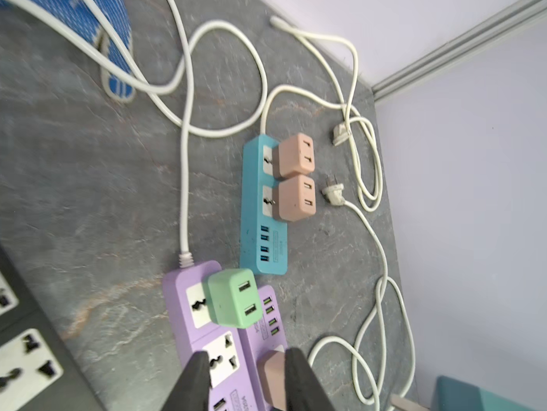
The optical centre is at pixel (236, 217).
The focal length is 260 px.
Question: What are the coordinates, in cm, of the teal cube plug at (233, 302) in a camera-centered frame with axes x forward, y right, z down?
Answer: (20.3, -0.7, 6.2)

